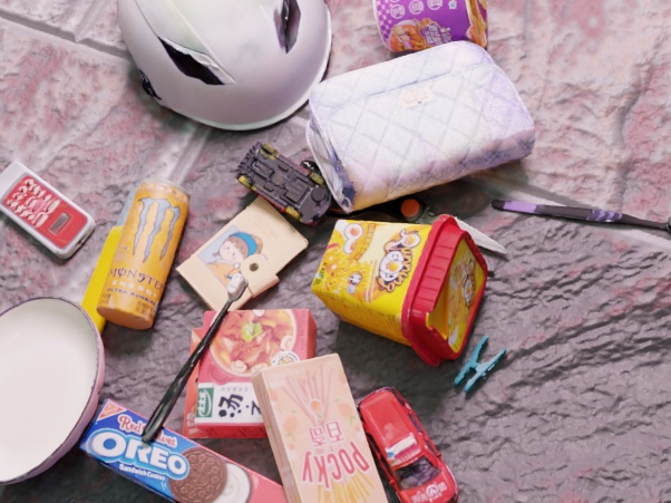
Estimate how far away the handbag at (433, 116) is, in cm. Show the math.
Endpoints: (312, 155), (518, 92)
Physical size ≈ 20.5 cm
Size in pixels = sqrt((518 - 312)^2 + (155 - 92)^2) = 215 px
Focal length ≈ 1020 px
Distance = focal length * physical size / size in pixels = 1020 * 20.5 / 215 = 97.3 cm
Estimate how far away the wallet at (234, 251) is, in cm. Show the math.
Endpoints: (201, 299), (289, 222)
Physical size ≈ 11.6 cm
Size in pixels = sqrt((289 - 201)^2 + (299 - 222)^2) = 117 px
Distance = focal length * physical size / size in pixels = 1020 * 11.6 / 117 = 101.1 cm
